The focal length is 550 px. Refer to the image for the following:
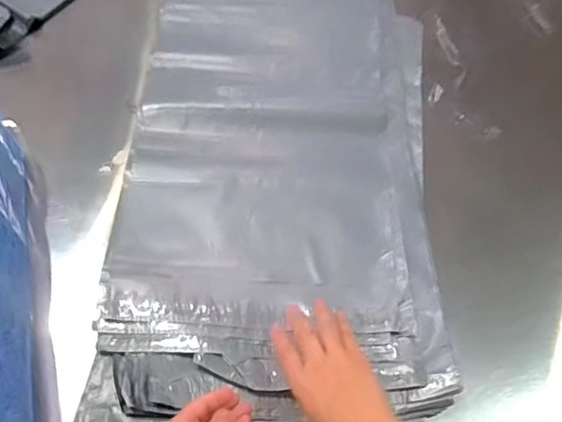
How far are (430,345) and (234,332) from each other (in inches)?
8.24

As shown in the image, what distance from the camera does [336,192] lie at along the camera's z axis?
2.297 feet

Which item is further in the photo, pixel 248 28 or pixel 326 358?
pixel 248 28

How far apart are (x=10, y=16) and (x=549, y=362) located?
2.834 ft

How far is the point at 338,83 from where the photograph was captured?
80.0 cm

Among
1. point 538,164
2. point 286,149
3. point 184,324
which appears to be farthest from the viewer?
point 538,164

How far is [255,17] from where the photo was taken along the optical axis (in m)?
0.871

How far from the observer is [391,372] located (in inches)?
22.39

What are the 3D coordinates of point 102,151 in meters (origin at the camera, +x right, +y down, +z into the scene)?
(-0.298, -0.099, 0.933)

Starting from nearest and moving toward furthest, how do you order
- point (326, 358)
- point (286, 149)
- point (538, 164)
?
1. point (326, 358)
2. point (286, 149)
3. point (538, 164)

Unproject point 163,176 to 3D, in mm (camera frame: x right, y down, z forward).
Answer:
(-145, -42, 689)

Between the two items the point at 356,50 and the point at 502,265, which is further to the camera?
the point at 356,50

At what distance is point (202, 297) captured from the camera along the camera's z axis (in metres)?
0.606

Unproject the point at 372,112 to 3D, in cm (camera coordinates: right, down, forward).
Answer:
(12.3, -13.1, 75.9)

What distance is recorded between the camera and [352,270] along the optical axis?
25.20 inches

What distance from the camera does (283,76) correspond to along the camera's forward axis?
0.822 metres

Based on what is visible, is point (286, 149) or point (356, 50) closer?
point (286, 149)

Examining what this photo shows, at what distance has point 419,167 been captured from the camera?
0.728 metres

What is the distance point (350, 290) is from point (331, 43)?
0.401 metres

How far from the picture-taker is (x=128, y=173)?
0.688 m

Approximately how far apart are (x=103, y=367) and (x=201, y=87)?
1.369ft

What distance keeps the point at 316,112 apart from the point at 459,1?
36.3 centimetres

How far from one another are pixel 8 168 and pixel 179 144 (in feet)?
0.667
